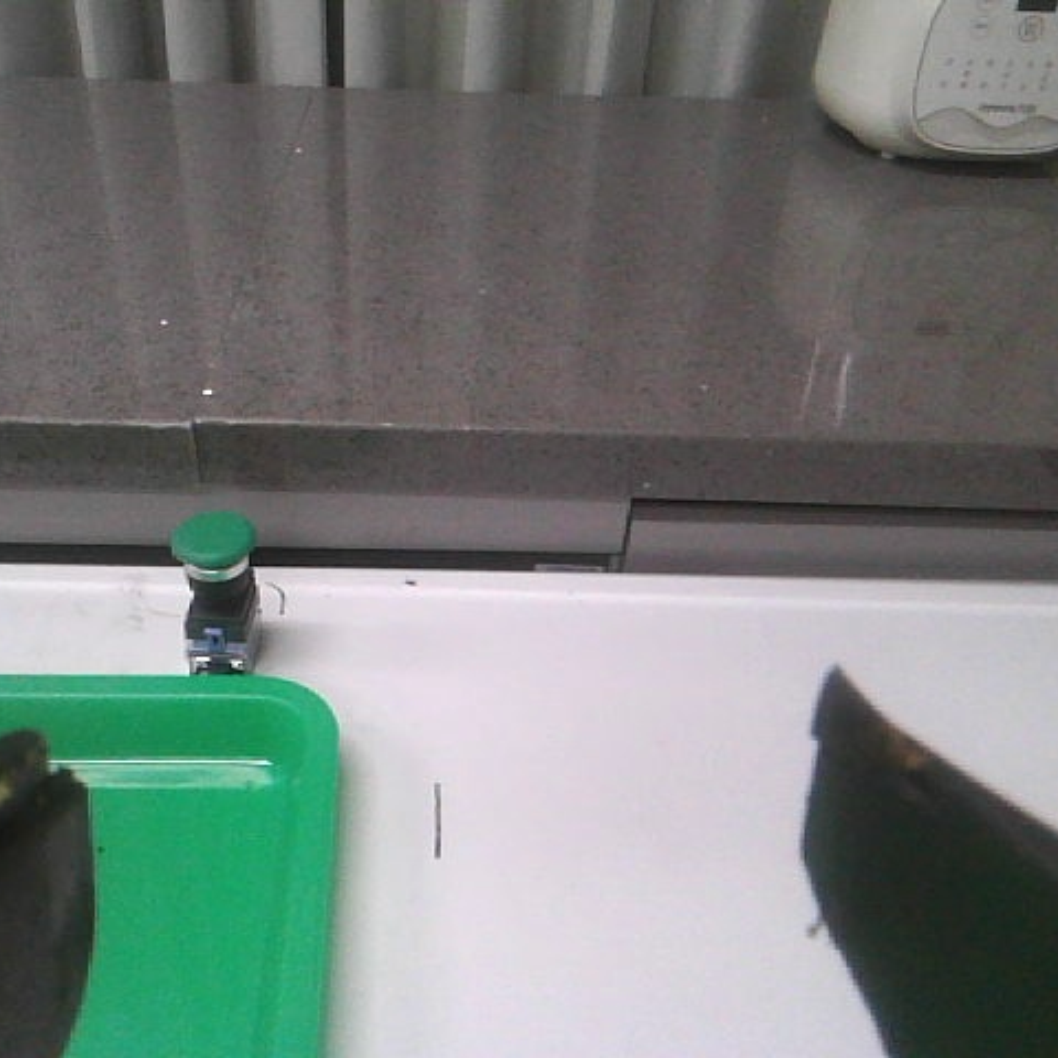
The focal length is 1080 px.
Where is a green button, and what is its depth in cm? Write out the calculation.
Pixel: (214, 538)
Edge pixels: (173, 541), (254, 541)
Size in pixels = 254 - 173 = 81 px
Real size: about 3.6 cm
Depth = focal length * real size / size in pixels = 1080 * 3.6 / 81 = 48.0 cm
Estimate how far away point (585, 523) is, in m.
0.582
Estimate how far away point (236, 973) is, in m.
0.396
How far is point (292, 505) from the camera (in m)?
0.575
